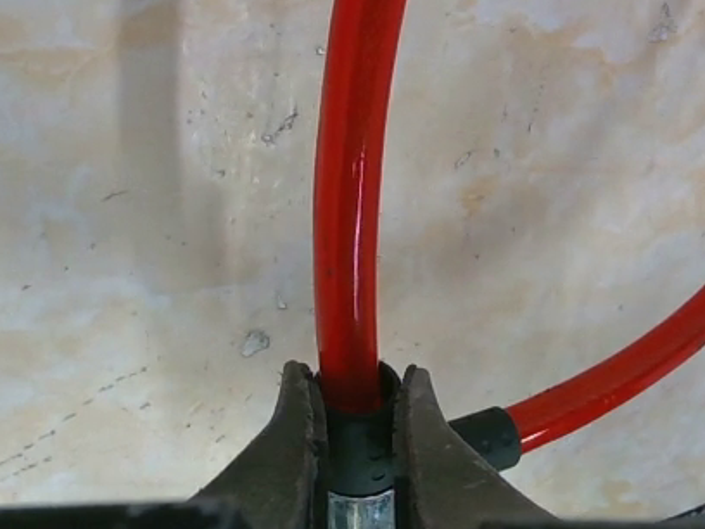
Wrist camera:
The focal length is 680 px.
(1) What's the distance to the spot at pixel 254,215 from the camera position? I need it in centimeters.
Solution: 18.5 cm
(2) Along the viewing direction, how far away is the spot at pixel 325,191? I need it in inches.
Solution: 4.8 in
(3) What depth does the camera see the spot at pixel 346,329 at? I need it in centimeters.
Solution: 13.0 cm
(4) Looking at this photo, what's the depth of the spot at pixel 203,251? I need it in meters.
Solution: 0.182 m
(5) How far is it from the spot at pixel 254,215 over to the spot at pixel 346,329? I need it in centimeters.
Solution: 6.6 cm
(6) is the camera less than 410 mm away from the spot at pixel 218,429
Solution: yes
